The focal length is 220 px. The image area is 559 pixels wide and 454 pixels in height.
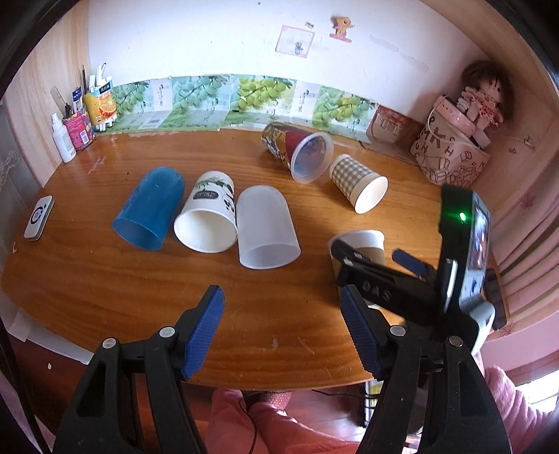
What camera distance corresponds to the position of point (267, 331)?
214mm

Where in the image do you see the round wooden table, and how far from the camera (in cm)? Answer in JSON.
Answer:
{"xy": [104, 279], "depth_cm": 20.3}

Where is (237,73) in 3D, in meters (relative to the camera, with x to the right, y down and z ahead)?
(-0.096, -0.364, 0.380)

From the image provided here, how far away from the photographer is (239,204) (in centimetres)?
24.8

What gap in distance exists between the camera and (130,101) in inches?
15.38

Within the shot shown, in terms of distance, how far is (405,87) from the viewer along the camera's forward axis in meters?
0.376

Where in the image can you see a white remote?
(39, 218)

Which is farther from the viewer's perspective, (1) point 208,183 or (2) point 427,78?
(2) point 427,78

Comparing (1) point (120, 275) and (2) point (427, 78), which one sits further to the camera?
(2) point (427, 78)

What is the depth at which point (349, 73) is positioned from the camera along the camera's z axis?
1.220 ft

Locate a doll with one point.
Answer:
(485, 104)

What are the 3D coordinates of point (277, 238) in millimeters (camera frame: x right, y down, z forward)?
(-3, 5, 215)

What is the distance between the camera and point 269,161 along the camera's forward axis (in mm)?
367

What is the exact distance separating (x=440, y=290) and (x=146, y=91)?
659 millimetres

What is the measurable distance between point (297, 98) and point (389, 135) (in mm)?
279

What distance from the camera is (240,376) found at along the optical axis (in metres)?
0.181

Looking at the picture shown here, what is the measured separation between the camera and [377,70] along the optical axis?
355 millimetres

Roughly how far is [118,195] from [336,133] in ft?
1.593

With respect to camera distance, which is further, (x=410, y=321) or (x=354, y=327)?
(x=410, y=321)

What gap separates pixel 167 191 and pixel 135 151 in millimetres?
216
